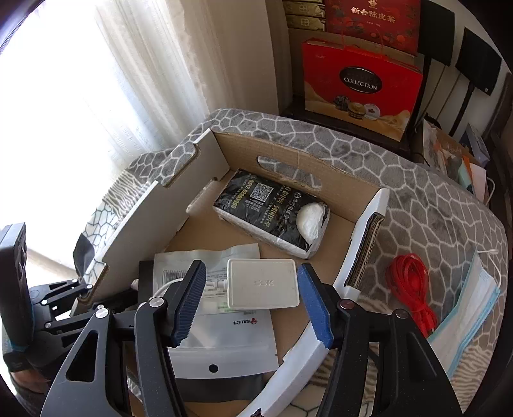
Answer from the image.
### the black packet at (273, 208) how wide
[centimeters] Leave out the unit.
6

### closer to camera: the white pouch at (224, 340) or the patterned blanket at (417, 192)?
white pouch

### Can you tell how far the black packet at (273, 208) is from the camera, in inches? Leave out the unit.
7

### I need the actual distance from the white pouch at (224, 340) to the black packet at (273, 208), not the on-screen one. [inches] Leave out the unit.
5

